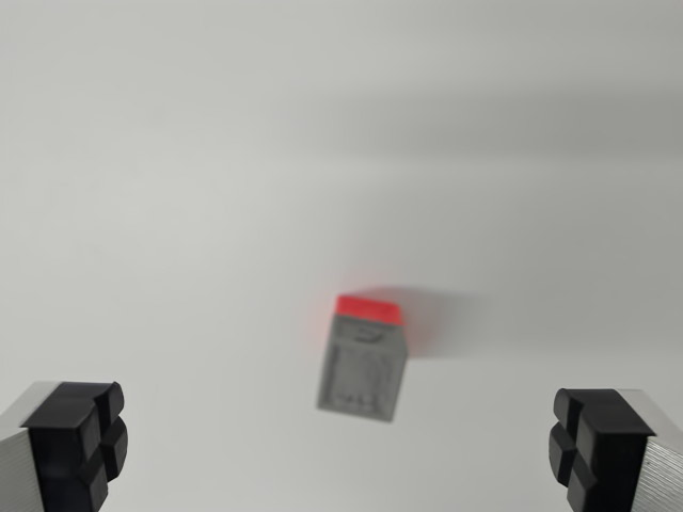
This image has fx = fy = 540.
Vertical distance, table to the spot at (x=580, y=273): 0 centimetres
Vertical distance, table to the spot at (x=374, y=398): 11 centimetres
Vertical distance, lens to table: 45 centimetres
